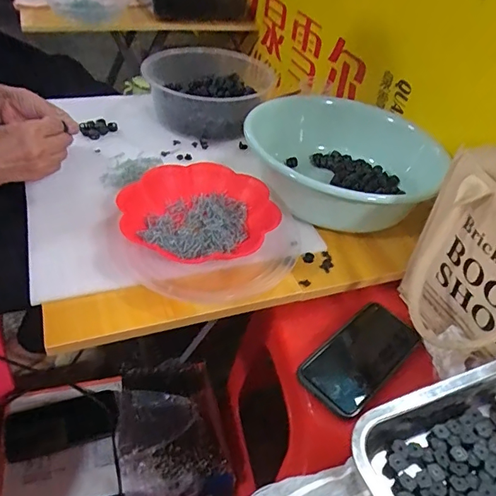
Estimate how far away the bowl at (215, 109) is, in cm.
88.2
